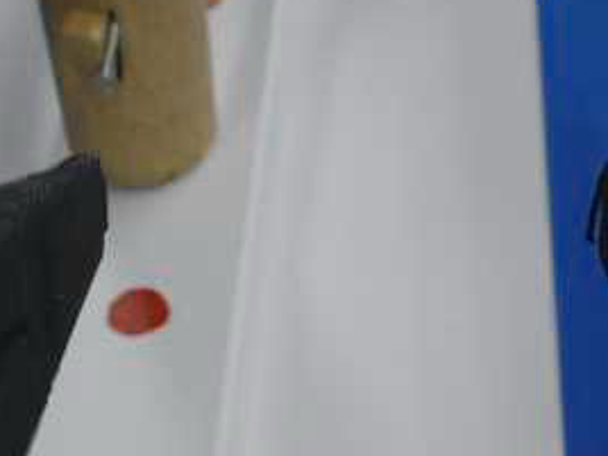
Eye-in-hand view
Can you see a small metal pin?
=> Yes
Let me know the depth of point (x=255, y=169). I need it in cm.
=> 41.1
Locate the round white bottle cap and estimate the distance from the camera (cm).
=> Not in this picture
